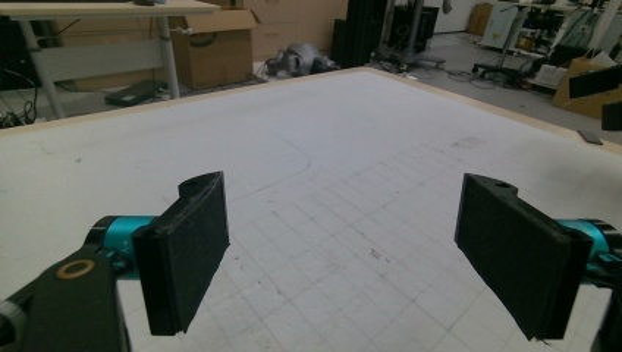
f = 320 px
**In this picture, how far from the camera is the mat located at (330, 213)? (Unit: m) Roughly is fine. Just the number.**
0.26

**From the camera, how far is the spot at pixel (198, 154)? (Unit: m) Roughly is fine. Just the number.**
0.33

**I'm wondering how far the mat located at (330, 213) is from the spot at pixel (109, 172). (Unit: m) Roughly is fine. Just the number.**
0.20

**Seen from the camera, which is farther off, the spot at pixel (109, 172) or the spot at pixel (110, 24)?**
spot at pixel (110, 24)

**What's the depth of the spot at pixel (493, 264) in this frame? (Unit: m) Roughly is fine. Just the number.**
0.08

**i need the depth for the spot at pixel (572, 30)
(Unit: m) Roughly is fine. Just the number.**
2.88

